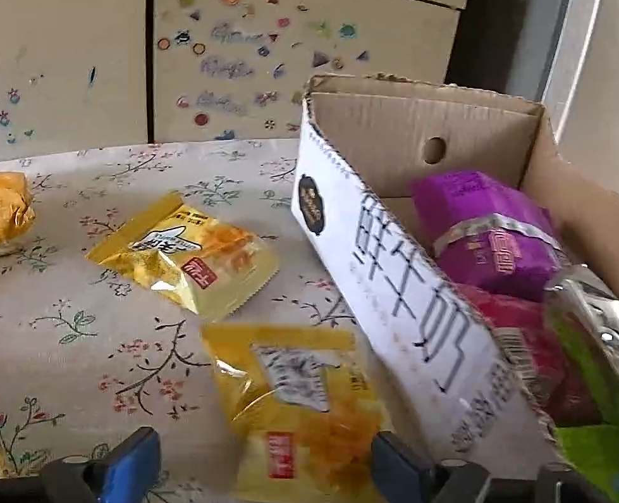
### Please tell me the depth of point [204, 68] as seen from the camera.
35.9 centimeters

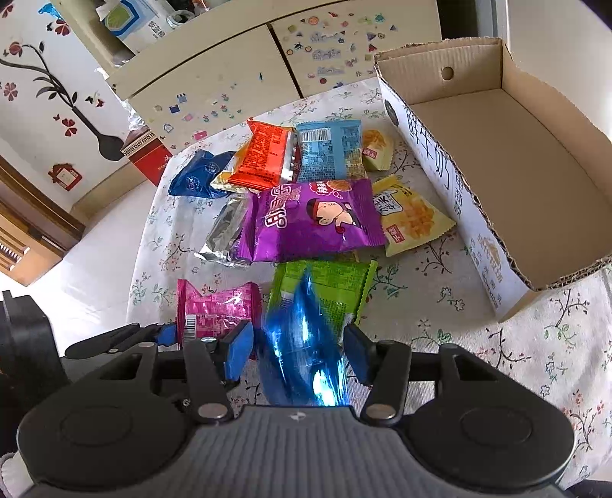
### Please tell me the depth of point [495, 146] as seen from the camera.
23.2 centimeters

